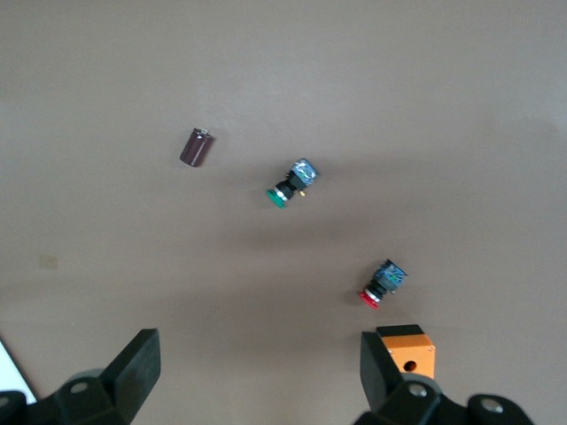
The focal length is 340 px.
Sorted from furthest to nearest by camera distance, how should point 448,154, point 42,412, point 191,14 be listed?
point 448,154
point 191,14
point 42,412

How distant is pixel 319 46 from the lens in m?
0.487

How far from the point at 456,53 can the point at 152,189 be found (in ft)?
1.629

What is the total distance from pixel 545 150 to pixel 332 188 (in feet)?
1.095

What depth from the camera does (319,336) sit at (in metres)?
0.598

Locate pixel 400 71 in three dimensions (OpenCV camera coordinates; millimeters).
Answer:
(168, -208, 496)

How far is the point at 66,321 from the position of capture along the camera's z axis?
1.929ft

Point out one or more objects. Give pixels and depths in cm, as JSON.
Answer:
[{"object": "red-capped switch", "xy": [382, 284], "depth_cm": 54.7}, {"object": "orange box", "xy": [406, 349], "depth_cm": 53.5}, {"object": "green-capped switch", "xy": [292, 184], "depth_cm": 50.8}]

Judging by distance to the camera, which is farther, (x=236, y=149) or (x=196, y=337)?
(x=196, y=337)

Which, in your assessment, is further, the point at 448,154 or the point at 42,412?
the point at 448,154

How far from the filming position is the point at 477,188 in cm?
53.8

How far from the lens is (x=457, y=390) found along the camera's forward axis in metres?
0.627

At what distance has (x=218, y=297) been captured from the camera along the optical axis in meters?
0.579

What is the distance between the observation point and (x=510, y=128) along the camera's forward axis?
1.696 ft

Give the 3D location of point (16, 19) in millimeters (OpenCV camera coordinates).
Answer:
(-376, -272, 476)

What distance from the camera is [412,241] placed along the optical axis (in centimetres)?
55.8

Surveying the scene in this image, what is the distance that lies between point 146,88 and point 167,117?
4.9cm

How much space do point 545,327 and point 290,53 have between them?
63.2cm
